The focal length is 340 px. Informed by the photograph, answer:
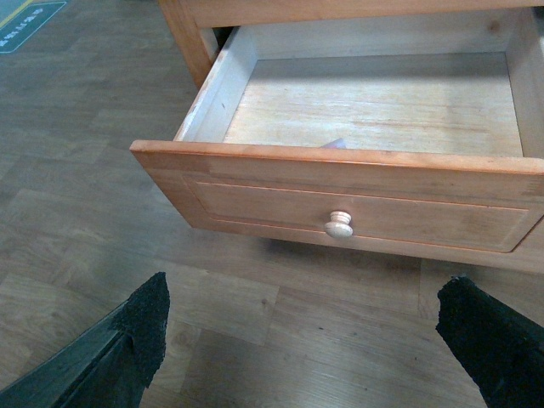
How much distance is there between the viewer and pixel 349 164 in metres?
0.238

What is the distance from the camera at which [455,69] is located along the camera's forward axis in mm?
414

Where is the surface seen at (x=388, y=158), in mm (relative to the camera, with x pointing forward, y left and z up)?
(230, -79, 34)

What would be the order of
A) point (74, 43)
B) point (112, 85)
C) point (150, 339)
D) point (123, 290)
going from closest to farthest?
point (150, 339)
point (123, 290)
point (112, 85)
point (74, 43)

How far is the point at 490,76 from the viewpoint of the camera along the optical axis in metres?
0.396

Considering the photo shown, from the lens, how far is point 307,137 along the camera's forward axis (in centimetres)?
40.4

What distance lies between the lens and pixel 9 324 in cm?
71.2

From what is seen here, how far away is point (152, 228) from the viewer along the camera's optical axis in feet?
2.534

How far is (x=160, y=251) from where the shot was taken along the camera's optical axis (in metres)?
0.732

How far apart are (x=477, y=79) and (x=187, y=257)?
58.2 centimetres

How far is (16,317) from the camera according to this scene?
2.354 feet

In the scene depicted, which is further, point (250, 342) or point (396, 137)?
point (250, 342)

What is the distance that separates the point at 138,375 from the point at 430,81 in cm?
44.6

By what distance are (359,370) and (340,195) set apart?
0.381 metres

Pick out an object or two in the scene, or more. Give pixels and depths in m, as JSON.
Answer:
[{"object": "open drawer", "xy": [256, 205], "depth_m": 0.321}]

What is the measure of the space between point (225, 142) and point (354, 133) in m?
0.157

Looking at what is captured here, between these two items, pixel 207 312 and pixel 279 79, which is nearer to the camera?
pixel 279 79

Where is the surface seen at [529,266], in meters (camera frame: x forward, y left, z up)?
(0.299, -0.229, -0.052)
